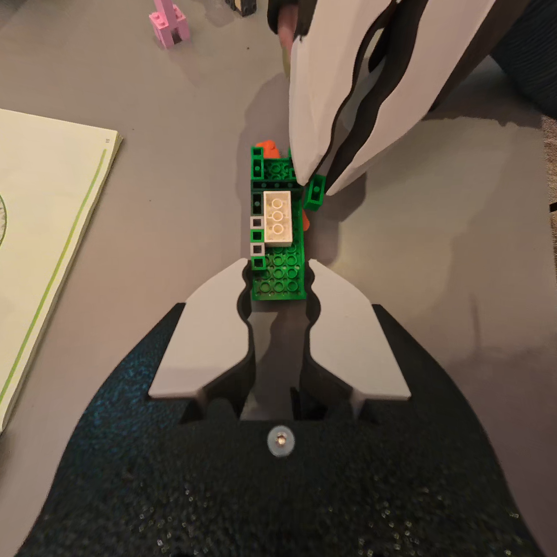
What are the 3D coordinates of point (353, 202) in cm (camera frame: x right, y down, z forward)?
(5.7, -5.7, 17.7)

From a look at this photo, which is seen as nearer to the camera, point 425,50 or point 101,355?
point 425,50

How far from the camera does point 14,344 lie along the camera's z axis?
138mm

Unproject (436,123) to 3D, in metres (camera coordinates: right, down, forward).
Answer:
(0.134, -0.131, 0.199)

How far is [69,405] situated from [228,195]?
163 millimetres

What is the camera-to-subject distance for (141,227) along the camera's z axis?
0.531ft

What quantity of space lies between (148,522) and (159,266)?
5.52 inches

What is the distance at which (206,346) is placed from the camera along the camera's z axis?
0.247 feet

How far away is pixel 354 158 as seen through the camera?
0.111 m

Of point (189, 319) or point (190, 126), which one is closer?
point (189, 319)

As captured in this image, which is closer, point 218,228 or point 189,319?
point 189,319

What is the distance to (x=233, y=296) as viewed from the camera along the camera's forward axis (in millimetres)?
97

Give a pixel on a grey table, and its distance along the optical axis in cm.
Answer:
(180, 120), 18.2 cm

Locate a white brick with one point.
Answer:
(278, 218)

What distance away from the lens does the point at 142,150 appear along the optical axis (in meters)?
0.174

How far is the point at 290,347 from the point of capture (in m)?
0.152

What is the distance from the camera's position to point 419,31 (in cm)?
8.9

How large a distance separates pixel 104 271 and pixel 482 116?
32.5 centimetres

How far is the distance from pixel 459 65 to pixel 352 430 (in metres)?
0.143

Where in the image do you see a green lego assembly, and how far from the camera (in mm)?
(278, 241), 133 mm

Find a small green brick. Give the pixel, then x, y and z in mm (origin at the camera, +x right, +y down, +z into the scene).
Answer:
(315, 195), at (20, -46, 130)
